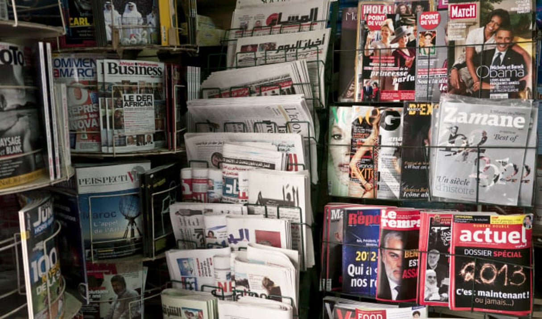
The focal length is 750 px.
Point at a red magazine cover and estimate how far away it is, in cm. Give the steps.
Pixel: (491, 263)
Opposite edges: (489, 213), (494, 311)
Span in pixels = sqrt((494 - 489)^2 + (311 - 213)^2) = 98 px
Real span: about 27.0 cm
Depth = focal length * real span / span in pixels = 750 * 27.0 / 98 = 206.6 cm
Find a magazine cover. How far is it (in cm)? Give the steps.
Pixel: (478, 151)
Opposite edges: (463, 200), (494, 105)
Span in pixels = sqrt((494 - 463)^2 + (200 - 105)^2) = 100 px
Real span: about 27.5 cm
Depth = focal length * real span / span in pixels = 750 * 27.5 / 100 = 206.2 cm
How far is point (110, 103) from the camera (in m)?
2.125
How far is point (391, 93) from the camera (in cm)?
218.5
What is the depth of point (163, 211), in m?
2.245
